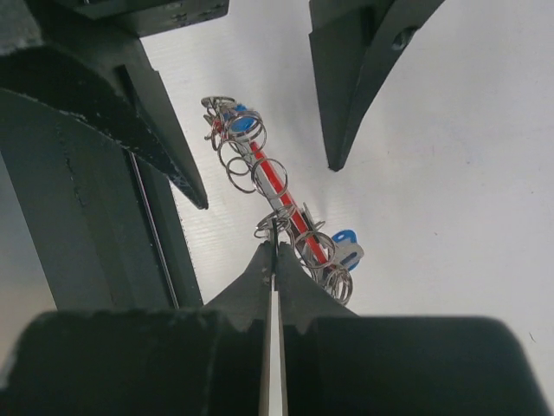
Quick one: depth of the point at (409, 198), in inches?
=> 13.5 inches.
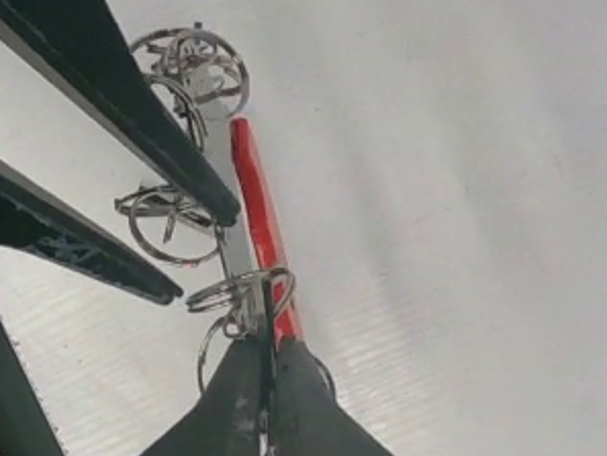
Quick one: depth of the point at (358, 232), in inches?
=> 14.7 inches.
